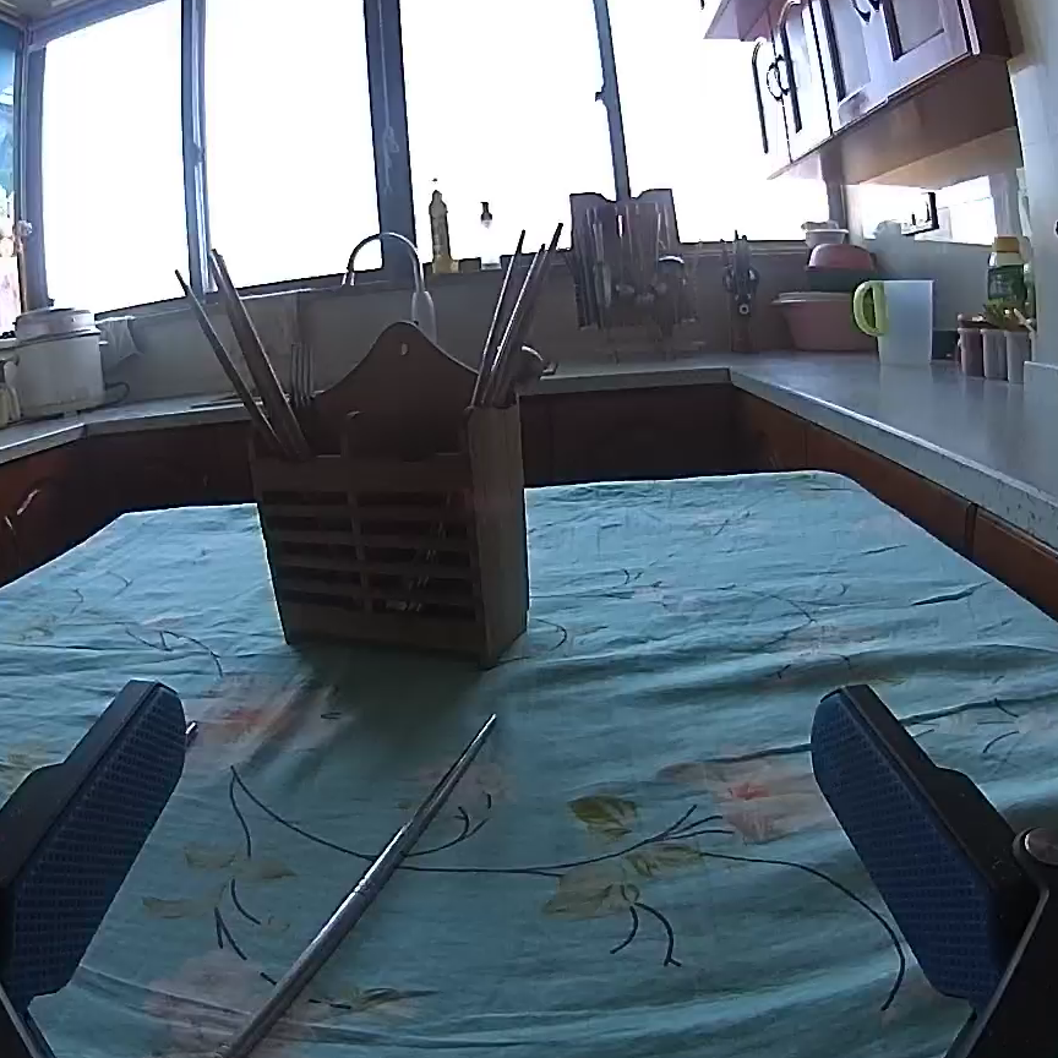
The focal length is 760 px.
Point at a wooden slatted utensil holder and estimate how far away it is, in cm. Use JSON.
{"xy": [392, 535], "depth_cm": 40.1}
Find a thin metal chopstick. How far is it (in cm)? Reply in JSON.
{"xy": [378, 872], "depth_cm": 23.4}
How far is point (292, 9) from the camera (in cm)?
204.0
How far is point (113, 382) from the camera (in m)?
2.066
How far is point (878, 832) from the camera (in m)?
0.080
